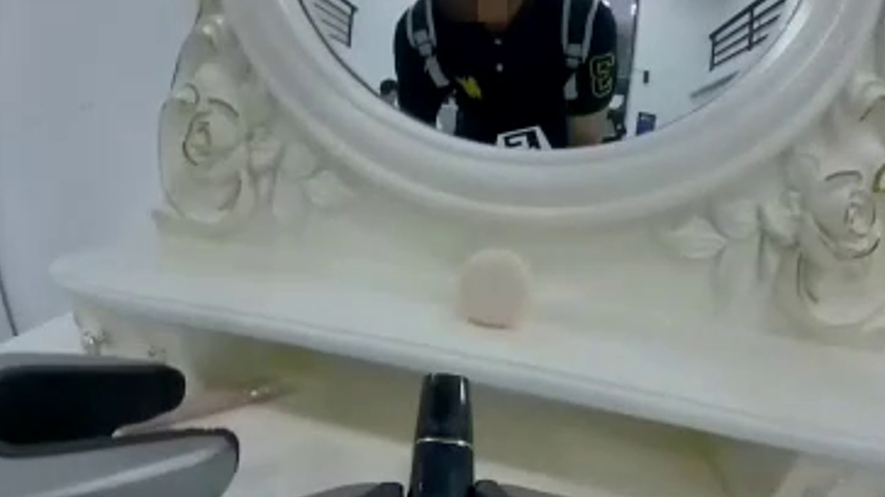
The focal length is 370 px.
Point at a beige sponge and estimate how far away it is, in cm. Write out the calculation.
Position in the image: (488, 288)
Edge pixels: (459, 288), (530, 288)
Apparent span = 530 - 459 = 71 px
Real span ≈ 3.7 cm
Distance from the camera = focal length · real span / apparent span = 370 · 3.7 / 71 = 19.3 cm
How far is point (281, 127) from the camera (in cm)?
26.5
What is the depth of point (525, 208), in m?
0.232
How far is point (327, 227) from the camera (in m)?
0.289
